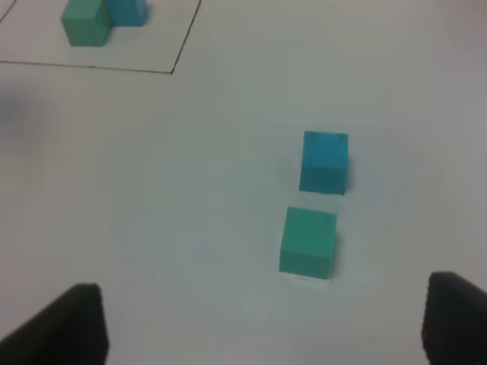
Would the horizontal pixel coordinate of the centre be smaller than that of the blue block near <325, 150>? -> Yes
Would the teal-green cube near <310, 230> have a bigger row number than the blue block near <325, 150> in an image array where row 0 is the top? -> Yes
